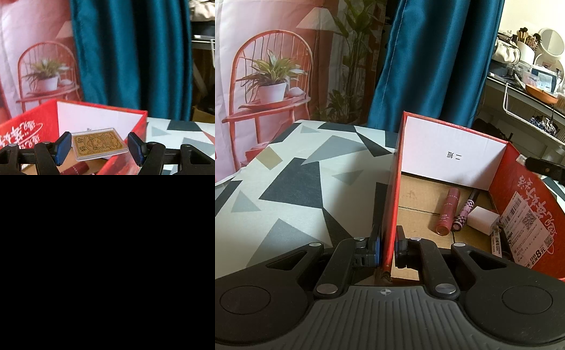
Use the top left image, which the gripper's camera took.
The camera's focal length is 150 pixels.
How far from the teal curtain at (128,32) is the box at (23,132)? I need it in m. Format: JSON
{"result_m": 0.411}
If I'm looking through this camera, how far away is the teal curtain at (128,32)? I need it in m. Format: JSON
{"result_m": 0.478}
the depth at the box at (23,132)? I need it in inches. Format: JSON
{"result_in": 11.5}
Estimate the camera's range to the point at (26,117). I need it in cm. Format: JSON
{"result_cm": 29.9}
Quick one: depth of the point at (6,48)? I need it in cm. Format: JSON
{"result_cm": 85.2}
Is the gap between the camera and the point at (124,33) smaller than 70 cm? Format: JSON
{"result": true}
